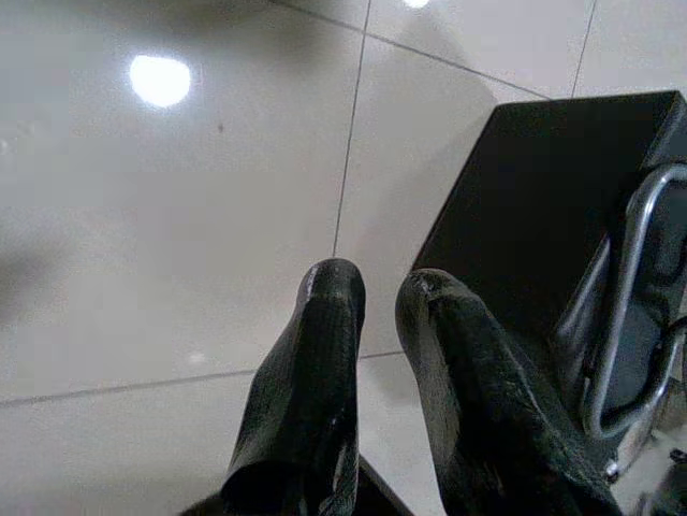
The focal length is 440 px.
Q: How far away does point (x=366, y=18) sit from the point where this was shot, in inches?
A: 24.1 in.
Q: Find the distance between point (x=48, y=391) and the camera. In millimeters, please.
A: 535 mm.
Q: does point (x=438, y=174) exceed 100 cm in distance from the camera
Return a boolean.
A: False
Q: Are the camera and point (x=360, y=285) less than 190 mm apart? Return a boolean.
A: True
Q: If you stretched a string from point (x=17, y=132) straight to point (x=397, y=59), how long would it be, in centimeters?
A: 49.0 cm.
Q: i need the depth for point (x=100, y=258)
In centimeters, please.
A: 51.4 cm.
